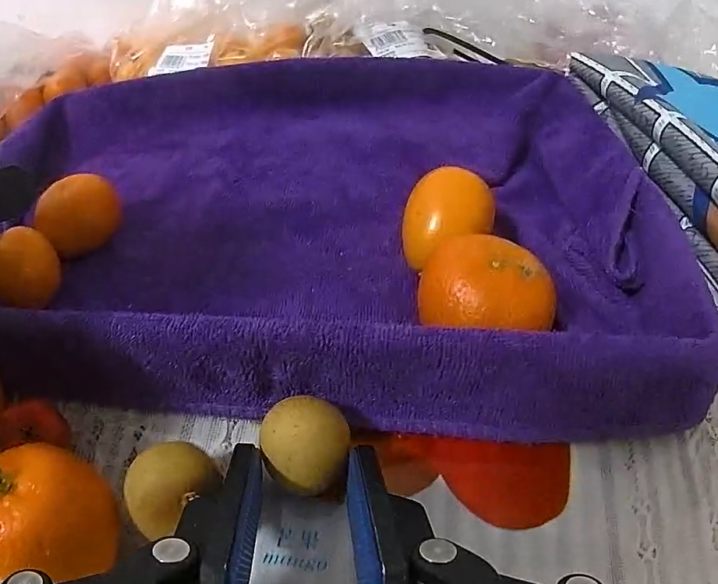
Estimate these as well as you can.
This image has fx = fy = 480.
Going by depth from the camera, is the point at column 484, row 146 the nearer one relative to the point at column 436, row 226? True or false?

False

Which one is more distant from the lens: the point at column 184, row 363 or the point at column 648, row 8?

The point at column 648, row 8

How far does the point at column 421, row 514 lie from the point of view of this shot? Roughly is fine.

3 inches

